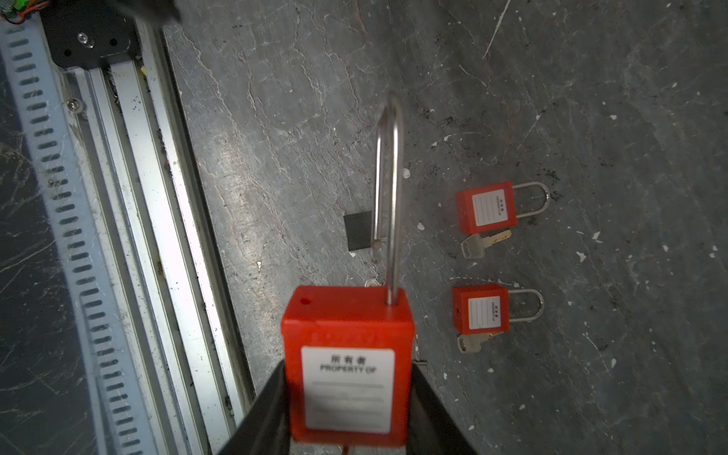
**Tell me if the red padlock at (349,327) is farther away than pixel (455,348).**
nope

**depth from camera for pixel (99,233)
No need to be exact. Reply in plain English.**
Close to 24 centimeters.

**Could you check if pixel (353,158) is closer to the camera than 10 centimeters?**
nope

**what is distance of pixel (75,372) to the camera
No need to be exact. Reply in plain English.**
I'd estimate 24 centimeters.

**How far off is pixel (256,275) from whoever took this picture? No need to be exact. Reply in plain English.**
25 centimeters from the camera.

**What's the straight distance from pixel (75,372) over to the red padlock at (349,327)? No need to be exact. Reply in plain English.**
Approximately 33 centimeters.

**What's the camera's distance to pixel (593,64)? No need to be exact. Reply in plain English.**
Estimated at 25 centimeters.

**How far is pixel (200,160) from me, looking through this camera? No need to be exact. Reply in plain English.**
Somewhere near 24 centimeters.

